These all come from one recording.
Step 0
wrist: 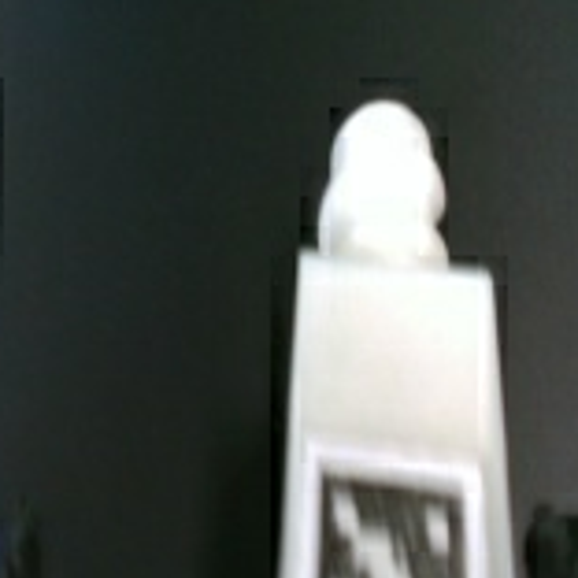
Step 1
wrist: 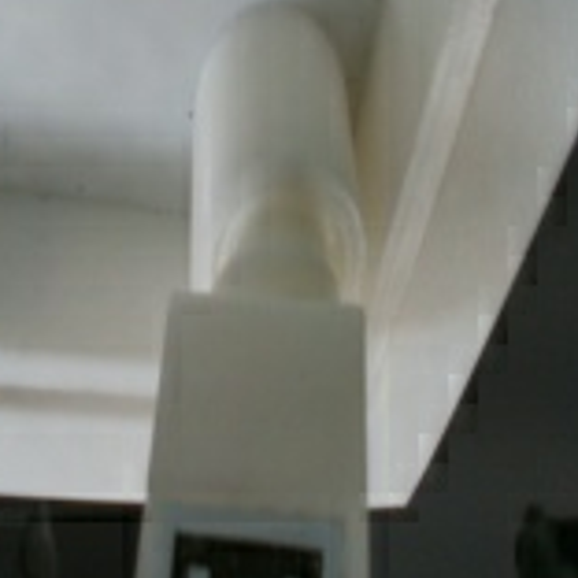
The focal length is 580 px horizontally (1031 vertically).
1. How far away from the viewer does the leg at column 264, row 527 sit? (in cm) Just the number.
7.9
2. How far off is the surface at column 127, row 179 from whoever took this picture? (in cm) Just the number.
12.8
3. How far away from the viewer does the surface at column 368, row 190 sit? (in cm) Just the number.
11.9
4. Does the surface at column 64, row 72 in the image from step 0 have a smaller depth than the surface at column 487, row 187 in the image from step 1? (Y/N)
N.
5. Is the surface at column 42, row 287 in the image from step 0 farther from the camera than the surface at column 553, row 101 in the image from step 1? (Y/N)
Y.
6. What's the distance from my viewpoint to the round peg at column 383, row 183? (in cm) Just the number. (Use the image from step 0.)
10.7
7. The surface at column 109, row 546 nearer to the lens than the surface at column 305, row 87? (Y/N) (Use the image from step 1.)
N.
